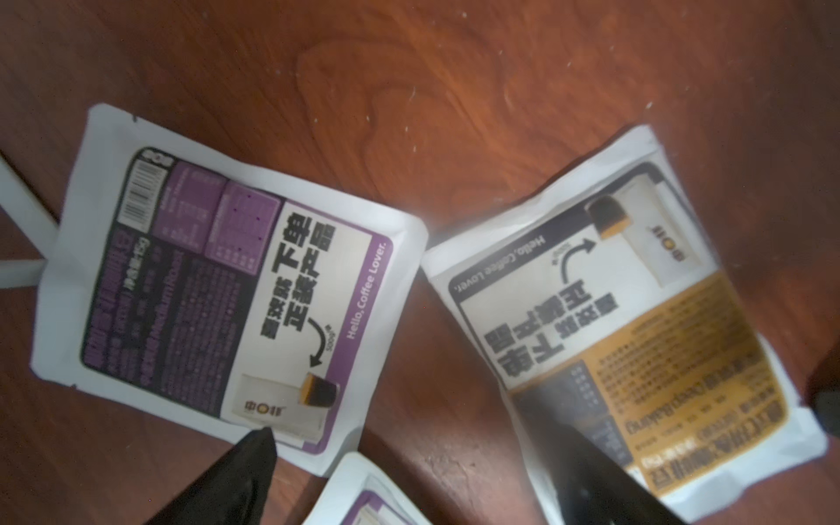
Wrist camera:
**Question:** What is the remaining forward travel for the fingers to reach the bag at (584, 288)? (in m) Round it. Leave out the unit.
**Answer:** 0.03

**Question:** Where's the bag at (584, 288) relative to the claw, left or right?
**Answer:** right

